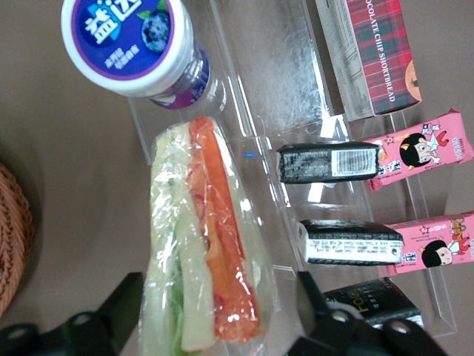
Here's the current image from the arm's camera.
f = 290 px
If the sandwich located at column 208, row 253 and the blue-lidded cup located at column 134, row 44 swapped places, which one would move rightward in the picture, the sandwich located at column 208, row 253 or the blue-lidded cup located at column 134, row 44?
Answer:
the blue-lidded cup
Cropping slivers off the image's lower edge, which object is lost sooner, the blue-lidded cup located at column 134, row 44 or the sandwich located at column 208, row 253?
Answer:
the sandwich
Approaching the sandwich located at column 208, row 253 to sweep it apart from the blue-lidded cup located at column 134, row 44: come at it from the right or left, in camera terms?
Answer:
left
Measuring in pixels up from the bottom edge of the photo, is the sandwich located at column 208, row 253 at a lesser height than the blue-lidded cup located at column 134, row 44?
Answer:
yes
